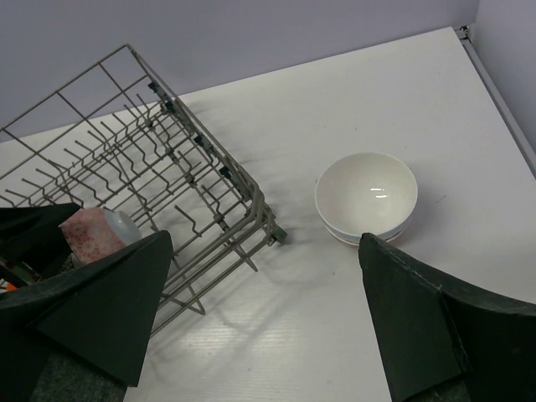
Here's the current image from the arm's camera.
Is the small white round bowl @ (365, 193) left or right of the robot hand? right
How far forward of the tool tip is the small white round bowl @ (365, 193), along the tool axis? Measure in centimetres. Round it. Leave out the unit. 22
